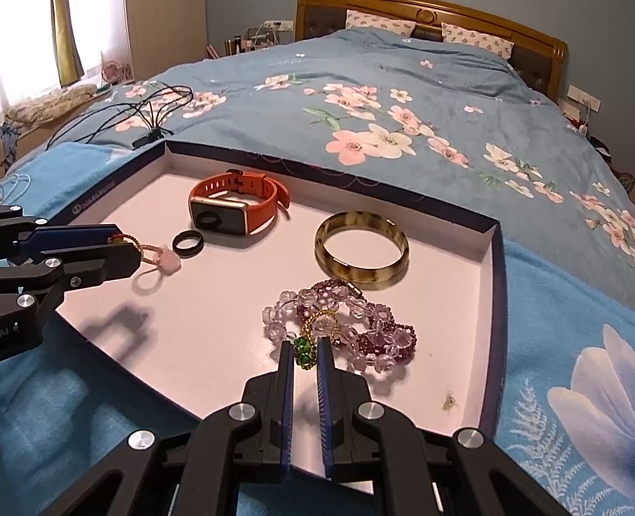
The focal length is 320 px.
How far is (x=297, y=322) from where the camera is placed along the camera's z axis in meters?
0.165

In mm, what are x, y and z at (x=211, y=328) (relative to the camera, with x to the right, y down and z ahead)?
(-56, 37, 163)

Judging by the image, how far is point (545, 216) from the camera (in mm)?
425

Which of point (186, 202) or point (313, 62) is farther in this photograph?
point (313, 62)

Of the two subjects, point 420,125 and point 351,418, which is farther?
point 420,125

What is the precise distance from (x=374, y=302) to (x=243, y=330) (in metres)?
0.074

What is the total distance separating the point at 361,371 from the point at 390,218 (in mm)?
117

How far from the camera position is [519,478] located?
0.149ft

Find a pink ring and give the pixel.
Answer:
(159, 261)

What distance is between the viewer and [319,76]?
74.0 centimetres

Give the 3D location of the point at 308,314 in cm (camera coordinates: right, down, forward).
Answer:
(-0.5, 2.9, 16.4)

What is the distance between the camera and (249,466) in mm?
60

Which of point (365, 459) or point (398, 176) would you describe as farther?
point (398, 176)

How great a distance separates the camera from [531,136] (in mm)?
761

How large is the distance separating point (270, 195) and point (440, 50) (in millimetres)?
1726

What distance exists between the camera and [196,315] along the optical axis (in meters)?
0.168

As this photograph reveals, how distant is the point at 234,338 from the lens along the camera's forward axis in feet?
0.524

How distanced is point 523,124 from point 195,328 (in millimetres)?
1112

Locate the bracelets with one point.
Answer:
(354,323)
